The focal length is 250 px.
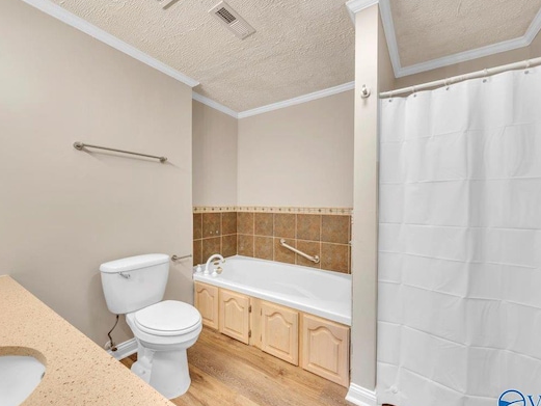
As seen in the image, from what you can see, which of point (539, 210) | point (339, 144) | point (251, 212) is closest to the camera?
point (539, 210)

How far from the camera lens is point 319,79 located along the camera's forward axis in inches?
93.1

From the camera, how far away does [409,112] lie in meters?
1.38

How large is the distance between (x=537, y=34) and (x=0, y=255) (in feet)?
11.6

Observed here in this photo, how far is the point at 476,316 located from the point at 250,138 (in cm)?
272

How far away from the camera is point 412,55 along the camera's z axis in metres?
1.96

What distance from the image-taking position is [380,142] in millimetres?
1462

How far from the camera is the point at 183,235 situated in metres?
2.36

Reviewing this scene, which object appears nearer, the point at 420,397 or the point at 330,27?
the point at 420,397

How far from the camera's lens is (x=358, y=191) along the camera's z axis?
1499mm

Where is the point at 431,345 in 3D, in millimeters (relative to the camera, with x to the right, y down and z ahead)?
(866, 767, 1311)

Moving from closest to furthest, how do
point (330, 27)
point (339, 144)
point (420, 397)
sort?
1. point (420, 397)
2. point (330, 27)
3. point (339, 144)

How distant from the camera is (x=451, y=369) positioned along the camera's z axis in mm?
1262

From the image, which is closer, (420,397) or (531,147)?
(531,147)

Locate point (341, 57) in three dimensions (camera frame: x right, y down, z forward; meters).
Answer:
(0.57, -1.17, 2.01)

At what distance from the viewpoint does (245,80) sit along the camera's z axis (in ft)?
7.89

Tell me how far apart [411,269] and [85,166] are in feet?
7.15

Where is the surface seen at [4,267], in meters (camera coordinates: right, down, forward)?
(-1.49, 0.36, 1.40)

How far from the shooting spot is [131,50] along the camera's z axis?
194 cm

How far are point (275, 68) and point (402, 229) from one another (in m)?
1.70

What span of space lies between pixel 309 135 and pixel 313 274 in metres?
1.50

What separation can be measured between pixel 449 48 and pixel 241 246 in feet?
9.11

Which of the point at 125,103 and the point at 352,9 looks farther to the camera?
the point at 125,103
